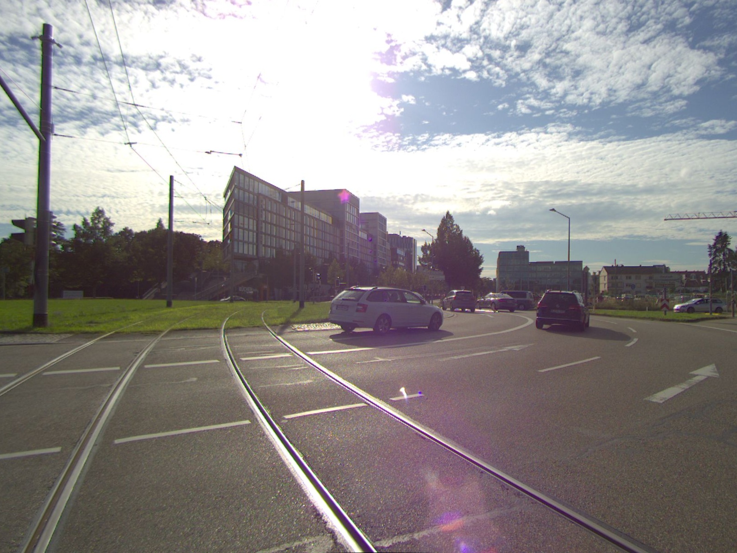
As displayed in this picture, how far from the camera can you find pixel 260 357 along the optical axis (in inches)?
355

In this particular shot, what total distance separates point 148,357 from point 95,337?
4.26 meters

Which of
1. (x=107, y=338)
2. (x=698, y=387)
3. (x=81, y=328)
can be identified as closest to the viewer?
(x=698, y=387)

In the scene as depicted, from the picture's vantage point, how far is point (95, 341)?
428 inches

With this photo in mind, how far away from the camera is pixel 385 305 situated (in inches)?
559

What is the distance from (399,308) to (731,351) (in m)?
8.79

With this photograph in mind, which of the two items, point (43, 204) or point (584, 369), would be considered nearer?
point (584, 369)

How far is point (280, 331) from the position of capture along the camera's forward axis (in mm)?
13357

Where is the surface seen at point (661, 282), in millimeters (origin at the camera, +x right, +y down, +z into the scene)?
(20518, 386, 31171)

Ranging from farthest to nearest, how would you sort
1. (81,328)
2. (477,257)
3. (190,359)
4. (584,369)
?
1. (477,257)
2. (81,328)
3. (190,359)
4. (584,369)

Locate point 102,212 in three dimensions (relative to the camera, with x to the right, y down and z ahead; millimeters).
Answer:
(-39212, -9086, 68325)

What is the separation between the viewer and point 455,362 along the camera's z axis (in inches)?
339

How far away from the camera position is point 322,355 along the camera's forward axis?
9.21 metres

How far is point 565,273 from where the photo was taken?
4814 centimetres

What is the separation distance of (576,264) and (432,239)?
1479 inches

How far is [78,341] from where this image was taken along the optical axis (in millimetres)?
10555

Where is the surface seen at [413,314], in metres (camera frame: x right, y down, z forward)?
(1.53, 1.21, 15.16)

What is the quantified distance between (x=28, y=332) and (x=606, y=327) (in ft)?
60.0

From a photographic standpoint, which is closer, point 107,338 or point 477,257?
point 107,338

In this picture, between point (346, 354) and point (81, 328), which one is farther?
point (81, 328)

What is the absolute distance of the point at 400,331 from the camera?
13838mm

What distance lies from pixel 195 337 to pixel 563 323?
1408 cm

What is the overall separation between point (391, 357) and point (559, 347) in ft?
15.3
